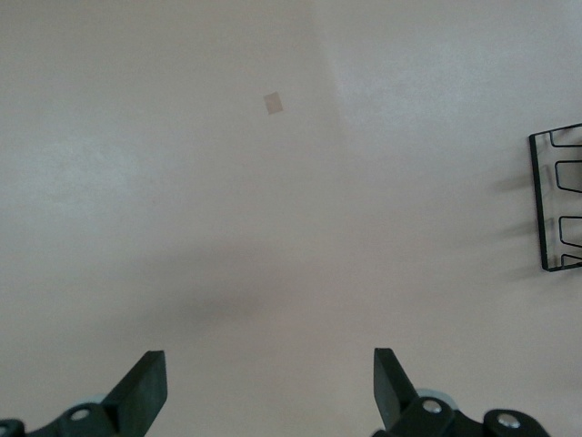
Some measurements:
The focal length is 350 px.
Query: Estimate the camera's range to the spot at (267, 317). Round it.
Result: 60 cm
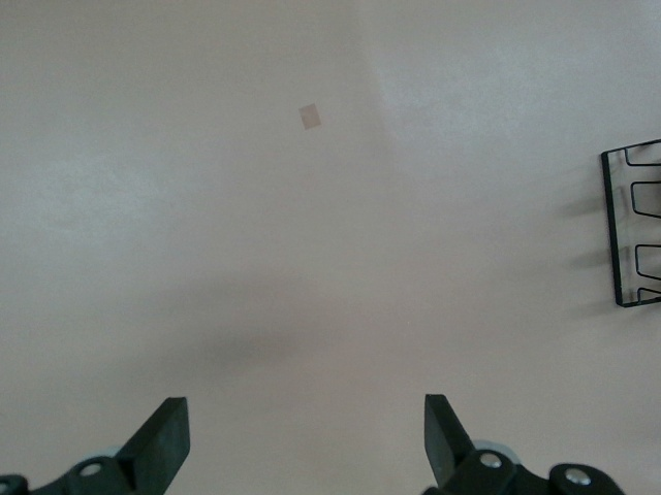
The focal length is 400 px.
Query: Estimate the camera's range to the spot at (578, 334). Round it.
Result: 58 cm
